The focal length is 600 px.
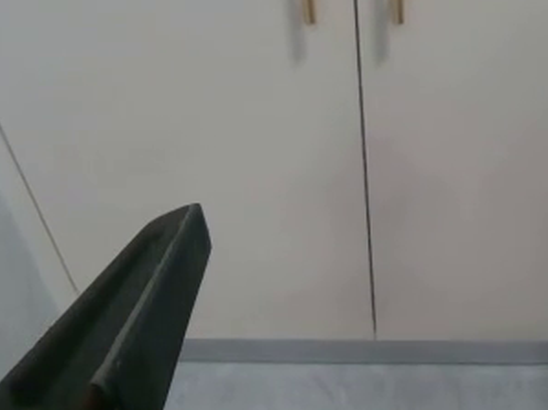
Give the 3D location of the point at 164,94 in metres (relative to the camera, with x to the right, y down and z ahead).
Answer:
(-0.111, -0.116, 0.671)

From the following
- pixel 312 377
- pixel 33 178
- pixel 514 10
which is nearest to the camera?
pixel 514 10

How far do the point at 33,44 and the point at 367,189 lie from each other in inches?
14.79

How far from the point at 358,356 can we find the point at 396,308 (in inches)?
7.15

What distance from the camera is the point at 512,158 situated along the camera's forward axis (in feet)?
2.079

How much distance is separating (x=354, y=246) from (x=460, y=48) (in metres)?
0.283

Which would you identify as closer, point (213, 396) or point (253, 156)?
point (253, 156)

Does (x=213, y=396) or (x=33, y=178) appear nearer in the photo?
(x=33, y=178)

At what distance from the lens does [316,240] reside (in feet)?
2.475

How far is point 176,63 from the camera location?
25.46 inches

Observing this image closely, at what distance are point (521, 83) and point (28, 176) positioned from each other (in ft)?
1.883

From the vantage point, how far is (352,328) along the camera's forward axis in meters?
0.839

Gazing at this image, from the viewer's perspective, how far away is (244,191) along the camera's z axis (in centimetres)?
72.9

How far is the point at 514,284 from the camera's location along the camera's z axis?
740 mm

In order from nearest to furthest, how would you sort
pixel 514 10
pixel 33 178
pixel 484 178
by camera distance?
pixel 514 10 < pixel 484 178 < pixel 33 178

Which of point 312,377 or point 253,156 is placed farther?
point 312,377

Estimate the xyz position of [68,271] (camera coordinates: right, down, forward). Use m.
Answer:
(-0.269, 0.092, 0.857)

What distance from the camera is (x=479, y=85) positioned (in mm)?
593

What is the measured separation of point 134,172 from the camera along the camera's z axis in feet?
2.428

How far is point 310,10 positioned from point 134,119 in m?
0.244

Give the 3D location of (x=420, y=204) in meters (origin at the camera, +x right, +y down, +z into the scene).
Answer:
(0.175, -0.002, 0.694)

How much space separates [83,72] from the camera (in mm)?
673

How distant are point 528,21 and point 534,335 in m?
0.454
